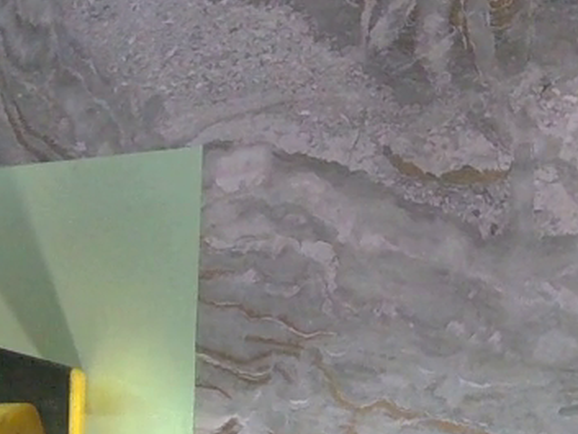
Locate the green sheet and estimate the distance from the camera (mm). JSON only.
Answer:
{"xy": [72, 257], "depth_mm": 270}

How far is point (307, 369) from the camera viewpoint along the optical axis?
0.208 meters

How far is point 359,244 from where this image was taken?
20.1 centimetres

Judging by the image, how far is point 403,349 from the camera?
19.1 cm

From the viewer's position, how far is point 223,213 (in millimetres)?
230

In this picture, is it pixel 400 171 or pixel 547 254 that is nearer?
pixel 547 254

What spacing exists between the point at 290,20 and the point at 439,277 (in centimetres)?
10.3

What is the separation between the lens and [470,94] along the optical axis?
0.185 metres

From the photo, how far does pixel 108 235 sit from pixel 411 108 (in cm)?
13.2

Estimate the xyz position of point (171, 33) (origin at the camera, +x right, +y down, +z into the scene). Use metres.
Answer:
(-0.045, -0.071, 0.251)

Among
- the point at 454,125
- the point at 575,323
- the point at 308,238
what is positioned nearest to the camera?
the point at 575,323

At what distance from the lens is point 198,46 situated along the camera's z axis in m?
0.243

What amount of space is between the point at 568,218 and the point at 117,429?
0.590ft

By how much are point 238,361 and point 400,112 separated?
10.0 centimetres

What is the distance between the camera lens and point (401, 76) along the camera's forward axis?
0.649 feet

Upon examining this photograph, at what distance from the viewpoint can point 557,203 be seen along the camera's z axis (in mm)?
170

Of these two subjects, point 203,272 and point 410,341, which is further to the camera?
point 203,272

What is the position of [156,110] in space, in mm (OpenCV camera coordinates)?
(-51, -41, 252)
